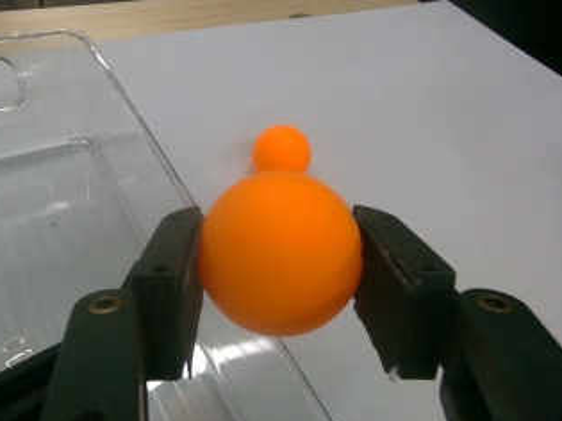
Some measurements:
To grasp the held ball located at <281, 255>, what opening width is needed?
~1.3in
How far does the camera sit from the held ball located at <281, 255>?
~2.8in
